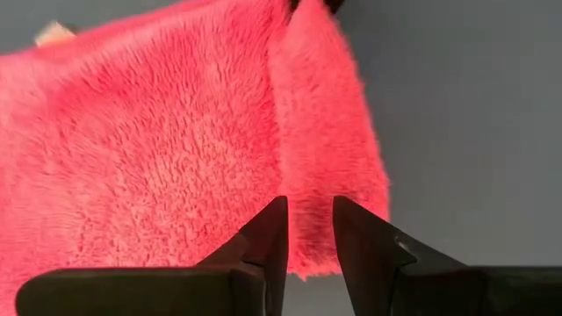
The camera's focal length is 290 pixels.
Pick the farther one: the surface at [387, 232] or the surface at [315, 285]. The surface at [315, 285]
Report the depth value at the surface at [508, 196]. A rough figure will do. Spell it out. One hundred forty-six millimetres
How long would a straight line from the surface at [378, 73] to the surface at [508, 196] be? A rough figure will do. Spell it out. Ninety-three millimetres
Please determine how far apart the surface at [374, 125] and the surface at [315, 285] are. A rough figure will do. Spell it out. Ninety millimetres
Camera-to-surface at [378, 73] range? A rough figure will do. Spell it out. One hundred fifty millimetres
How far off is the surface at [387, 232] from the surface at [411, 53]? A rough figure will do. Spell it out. One hundred fourteen millimetres
